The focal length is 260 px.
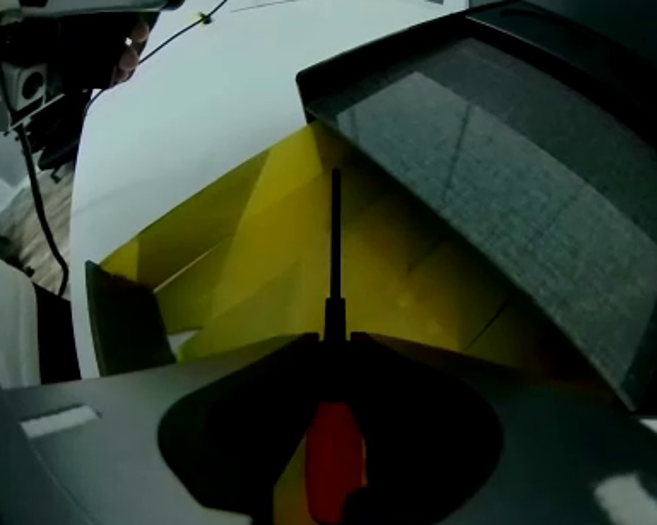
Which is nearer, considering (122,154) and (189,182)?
(189,182)

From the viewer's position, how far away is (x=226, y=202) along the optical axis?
142mm

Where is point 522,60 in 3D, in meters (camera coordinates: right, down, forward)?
(0.132, -0.128, 0.113)

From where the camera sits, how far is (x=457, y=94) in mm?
110

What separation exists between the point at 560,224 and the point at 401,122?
0.08m

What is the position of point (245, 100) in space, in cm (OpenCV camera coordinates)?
(-9.0, -16.7, 22.9)

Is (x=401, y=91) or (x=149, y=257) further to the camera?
(x=149, y=257)

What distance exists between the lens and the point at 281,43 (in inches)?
10.88

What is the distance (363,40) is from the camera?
24.8cm

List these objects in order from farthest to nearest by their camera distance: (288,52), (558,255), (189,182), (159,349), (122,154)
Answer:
(288,52), (122,154), (189,182), (159,349), (558,255)

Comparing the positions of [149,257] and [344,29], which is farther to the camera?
[344,29]

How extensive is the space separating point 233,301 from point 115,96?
0.47 meters

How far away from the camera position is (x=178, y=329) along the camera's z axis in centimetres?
14.9

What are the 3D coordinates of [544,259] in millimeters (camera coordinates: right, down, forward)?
(76, 2, 76)

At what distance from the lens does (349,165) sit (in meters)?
0.17

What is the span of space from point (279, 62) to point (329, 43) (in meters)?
0.07

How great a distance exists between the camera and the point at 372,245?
5.82 inches

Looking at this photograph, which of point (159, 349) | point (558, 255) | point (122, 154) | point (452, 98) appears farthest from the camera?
point (122, 154)

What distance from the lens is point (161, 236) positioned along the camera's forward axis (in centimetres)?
13.2

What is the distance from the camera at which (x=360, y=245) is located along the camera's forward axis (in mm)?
149

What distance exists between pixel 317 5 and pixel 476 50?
1.333 ft

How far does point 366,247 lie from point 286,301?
0.06 metres

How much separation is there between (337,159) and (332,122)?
0.158 ft
